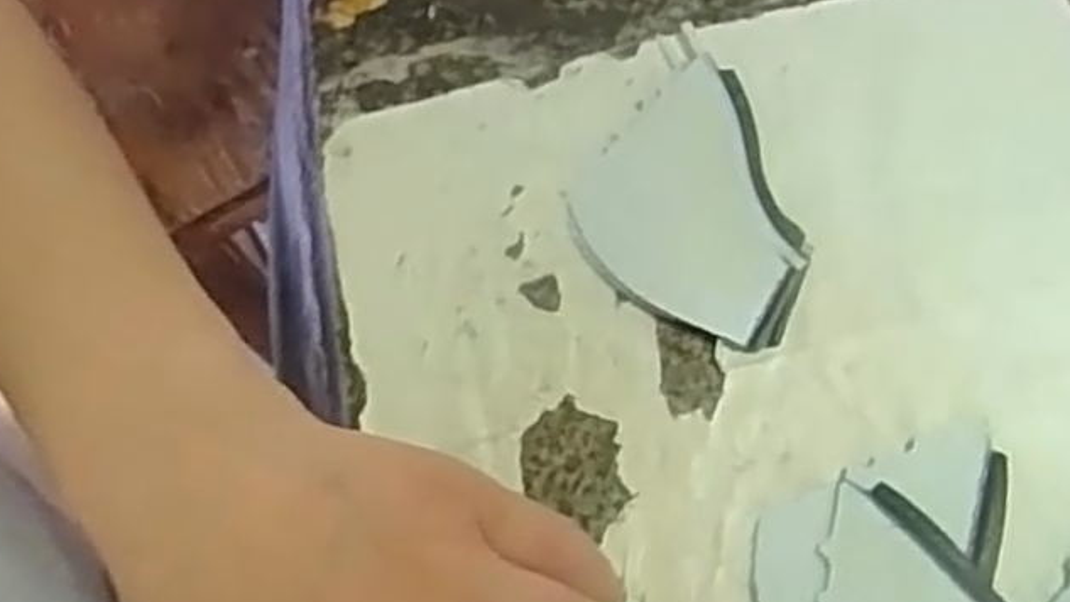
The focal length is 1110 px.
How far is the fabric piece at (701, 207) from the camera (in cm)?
34.6
